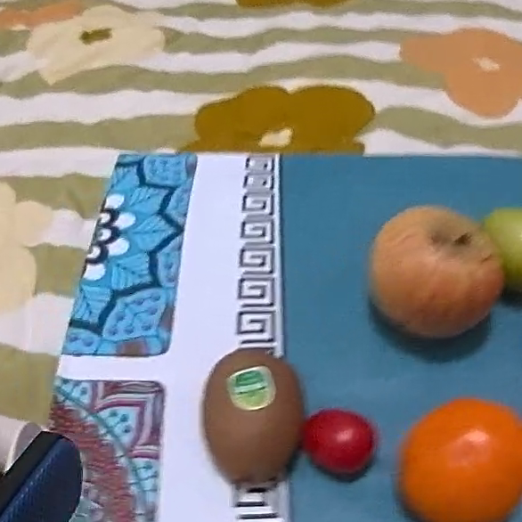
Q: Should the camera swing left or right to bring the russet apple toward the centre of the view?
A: right
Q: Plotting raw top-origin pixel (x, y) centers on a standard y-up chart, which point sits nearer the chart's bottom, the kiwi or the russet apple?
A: the russet apple
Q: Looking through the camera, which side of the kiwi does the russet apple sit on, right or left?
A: right
